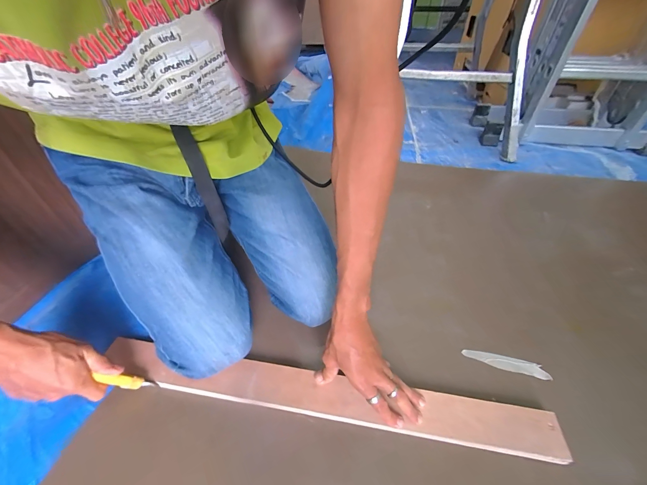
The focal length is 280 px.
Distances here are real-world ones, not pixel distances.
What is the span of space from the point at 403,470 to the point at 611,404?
346 millimetres

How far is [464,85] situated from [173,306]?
5.927 ft

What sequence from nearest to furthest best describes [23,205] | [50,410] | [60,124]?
[60,124] < [50,410] < [23,205]

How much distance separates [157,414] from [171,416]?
0.067ft

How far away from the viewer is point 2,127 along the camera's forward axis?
0.433 m

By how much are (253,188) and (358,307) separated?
22.7 centimetres

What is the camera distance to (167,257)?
0.357m

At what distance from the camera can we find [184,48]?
0.623 feet

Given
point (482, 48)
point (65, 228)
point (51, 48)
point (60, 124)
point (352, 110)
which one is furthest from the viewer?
point (482, 48)

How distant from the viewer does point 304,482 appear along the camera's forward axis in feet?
1.216

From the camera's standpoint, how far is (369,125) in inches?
10.30

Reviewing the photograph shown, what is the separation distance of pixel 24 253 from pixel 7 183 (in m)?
0.114

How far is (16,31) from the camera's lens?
146 millimetres

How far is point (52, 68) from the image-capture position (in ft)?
0.538

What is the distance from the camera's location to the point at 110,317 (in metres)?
0.497

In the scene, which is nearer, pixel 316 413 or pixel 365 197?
pixel 365 197

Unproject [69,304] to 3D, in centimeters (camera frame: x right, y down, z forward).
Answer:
(-44.8, 10.9, 49.2)

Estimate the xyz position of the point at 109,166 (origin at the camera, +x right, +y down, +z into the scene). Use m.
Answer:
(-0.278, -0.099, 0.362)

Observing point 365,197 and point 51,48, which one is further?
point 365,197

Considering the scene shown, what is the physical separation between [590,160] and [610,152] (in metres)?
0.123

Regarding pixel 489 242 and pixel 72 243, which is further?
pixel 489 242

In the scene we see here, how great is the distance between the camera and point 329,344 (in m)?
0.380

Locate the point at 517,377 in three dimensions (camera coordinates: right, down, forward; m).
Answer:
(0.313, 0.218, 0.450)
